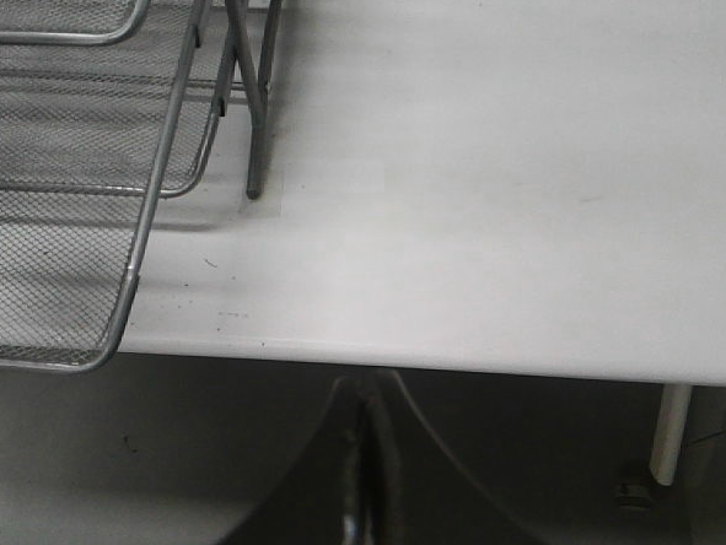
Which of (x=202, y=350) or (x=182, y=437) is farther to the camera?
(x=182, y=437)

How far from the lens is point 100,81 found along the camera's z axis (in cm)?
47.5

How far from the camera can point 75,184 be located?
0.402 meters

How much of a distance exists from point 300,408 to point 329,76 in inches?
28.64

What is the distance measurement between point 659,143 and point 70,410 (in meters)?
1.047

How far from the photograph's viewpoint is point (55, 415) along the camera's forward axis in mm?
1100

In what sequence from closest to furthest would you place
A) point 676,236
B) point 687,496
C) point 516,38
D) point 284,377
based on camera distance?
point 676,236, point 516,38, point 284,377, point 687,496

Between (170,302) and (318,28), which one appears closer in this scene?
(170,302)

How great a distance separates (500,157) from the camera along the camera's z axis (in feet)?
1.474

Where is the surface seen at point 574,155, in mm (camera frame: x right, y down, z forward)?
(156, -87, 448)

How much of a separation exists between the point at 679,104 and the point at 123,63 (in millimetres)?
434

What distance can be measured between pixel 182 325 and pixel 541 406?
0.807 m

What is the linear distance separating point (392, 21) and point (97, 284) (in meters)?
0.315

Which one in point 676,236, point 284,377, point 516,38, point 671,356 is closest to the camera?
point 671,356

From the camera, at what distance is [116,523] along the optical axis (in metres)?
1.022

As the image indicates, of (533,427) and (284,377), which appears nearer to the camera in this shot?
(284,377)

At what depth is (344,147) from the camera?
45.8 centimetres

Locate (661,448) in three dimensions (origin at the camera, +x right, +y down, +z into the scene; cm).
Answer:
(44.3, 26.1, 91.4)

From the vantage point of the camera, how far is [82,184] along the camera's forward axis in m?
0.402

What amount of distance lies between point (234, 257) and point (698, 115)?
0.362 metres

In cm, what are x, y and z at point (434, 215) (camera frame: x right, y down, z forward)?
(5.1, -4.1, 43.1)

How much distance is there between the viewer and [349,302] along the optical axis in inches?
16.02

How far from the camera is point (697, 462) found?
89.8 cm
